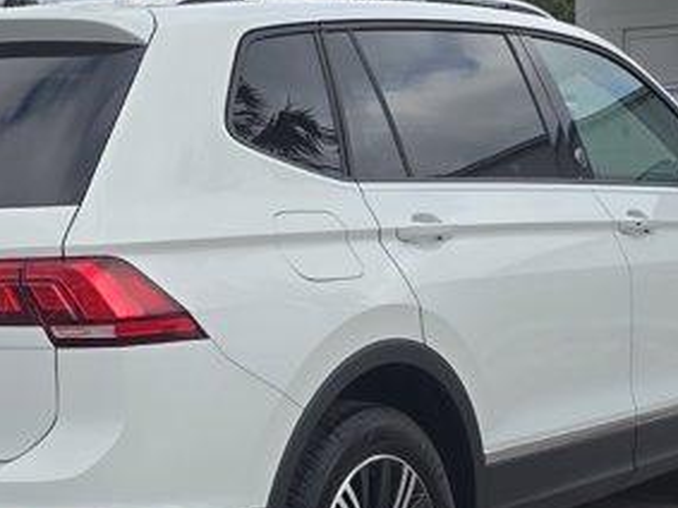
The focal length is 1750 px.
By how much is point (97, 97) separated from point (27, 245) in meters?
0.47

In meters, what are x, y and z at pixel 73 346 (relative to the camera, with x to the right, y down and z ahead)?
(-0.56, 0.19, 3.68)

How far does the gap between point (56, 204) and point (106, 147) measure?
7.8 inches

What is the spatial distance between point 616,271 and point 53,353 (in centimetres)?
230

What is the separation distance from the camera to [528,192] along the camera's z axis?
5165 millimetres

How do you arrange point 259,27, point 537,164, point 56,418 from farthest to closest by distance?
point 537,164 > point 259,27 > point 56,418

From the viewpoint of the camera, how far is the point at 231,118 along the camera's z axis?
4.24 metres

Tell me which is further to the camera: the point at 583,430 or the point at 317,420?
the point at 583,430

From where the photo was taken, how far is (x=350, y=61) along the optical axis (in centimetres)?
476

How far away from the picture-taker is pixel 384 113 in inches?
188

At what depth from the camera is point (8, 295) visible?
371cm

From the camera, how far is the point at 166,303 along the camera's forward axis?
3.79 m

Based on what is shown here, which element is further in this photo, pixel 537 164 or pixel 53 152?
pixel 537 164

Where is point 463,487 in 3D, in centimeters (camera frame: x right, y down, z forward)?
(34, 64, 484)

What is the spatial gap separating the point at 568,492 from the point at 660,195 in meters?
1.16

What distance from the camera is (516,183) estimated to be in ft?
16.9

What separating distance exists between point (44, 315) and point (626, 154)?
270 centimetres

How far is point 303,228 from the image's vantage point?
4.24 metres

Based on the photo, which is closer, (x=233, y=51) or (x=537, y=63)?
(x=233, y=51)

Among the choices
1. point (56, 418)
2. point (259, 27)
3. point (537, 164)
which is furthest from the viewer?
point (537, 164)

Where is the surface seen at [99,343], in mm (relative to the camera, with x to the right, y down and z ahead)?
(-506, 189, 3684)

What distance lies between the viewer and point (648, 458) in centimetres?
565

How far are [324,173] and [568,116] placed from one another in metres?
1.39
